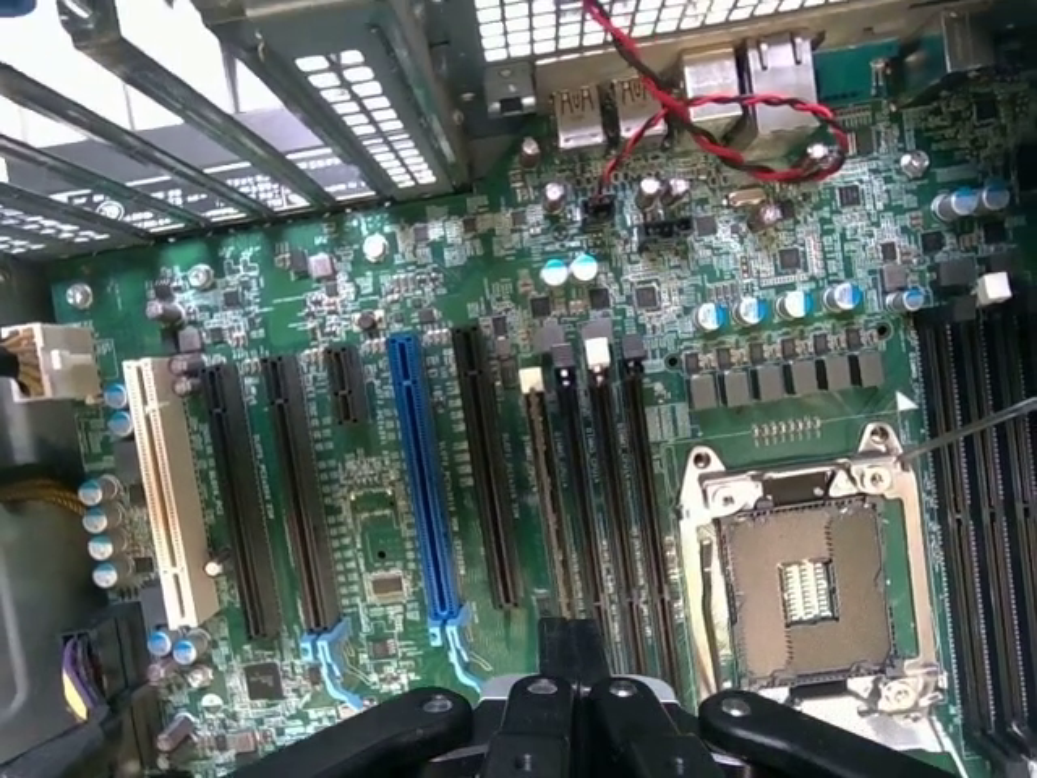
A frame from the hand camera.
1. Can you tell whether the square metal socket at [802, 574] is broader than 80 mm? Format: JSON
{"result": false}
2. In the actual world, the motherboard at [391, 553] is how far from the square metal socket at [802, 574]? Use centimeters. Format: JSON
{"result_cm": 13}
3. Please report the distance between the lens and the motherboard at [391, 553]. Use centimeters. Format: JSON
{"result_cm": 21}
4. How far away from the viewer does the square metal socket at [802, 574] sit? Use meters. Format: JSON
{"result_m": 0.21}
